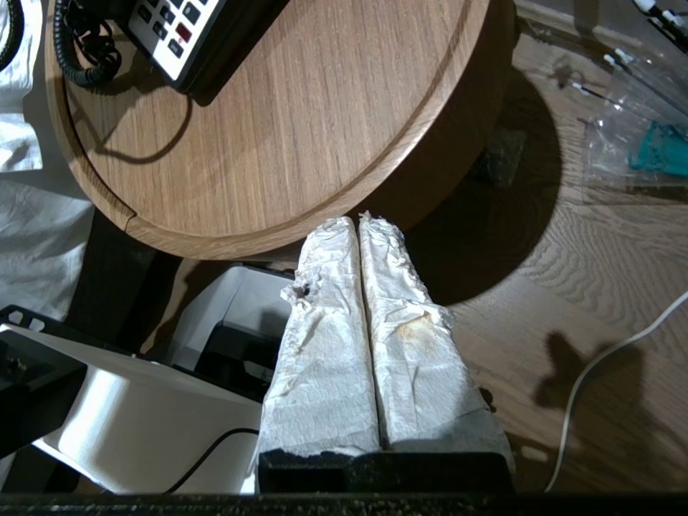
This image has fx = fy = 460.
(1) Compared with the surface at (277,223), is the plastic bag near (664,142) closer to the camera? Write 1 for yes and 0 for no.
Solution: 0
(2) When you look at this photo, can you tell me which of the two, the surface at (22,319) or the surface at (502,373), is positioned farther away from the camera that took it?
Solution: surface at (502,373)
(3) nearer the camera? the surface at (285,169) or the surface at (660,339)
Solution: surface at (285,169)
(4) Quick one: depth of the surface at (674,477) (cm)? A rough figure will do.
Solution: 75
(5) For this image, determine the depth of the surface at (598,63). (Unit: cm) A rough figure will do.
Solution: 78
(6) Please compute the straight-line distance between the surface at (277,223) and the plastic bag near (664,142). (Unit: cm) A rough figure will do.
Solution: 56
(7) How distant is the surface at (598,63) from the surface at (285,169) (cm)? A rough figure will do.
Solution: 69
